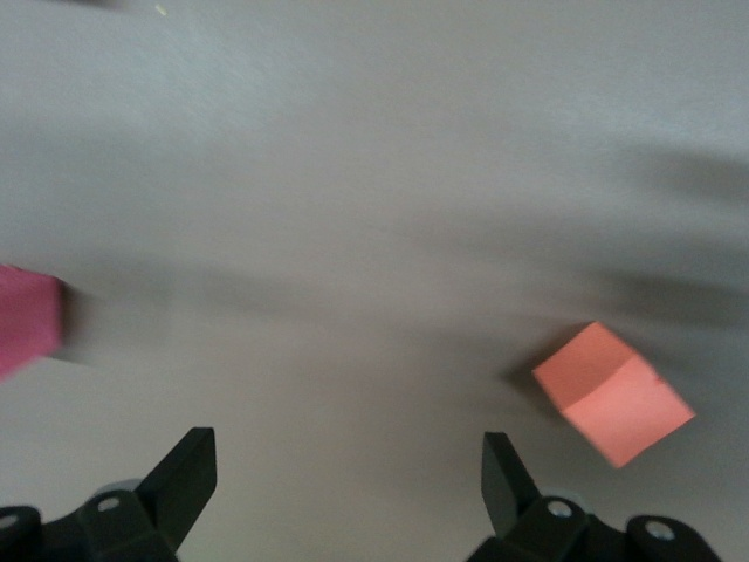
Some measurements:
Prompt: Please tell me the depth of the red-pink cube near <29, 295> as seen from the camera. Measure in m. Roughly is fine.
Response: roughly 0.31 m

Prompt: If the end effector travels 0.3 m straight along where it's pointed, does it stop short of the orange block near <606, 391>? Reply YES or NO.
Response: NO

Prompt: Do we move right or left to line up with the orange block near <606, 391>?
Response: right

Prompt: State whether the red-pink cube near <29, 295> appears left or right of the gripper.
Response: left

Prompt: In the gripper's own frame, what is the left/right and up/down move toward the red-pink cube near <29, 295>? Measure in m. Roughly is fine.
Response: left by 0.23 m, up by 0.04 m

